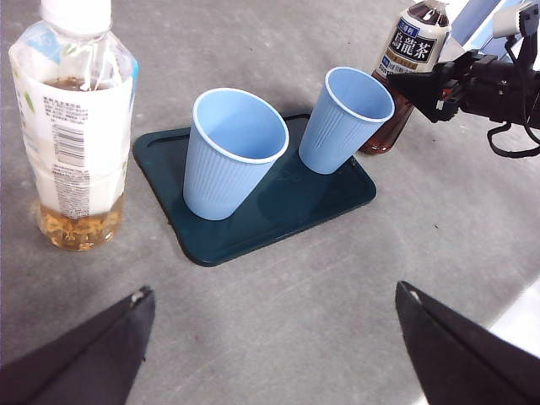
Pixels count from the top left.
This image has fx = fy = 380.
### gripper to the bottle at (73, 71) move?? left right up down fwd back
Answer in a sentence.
My fingers reach the bottle at (73, 71) once I move 104 millimetres left, 65 millimetres up and 103 millimetres forward.

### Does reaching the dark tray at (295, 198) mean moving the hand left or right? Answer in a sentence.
The side of the gripper that the dark tray is on is the right.

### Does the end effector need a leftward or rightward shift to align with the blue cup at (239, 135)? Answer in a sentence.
To bring the tool in line with the blue cup at (239, 135), nudge it left.

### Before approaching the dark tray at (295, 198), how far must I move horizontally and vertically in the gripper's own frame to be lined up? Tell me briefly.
Go 21 millimetres right and 77 millimetres down.

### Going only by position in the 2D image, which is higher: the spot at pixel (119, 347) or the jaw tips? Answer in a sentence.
The jaw tips are higher in the 2D image.

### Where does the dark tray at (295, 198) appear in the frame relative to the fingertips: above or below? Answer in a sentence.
The dark tray at (295, 198) appears above the fingertips in the frame.

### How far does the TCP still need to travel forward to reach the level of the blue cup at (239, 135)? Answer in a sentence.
The approach depth from the fingertips to the blue cup at (239, 135) is about 260 millimetres.

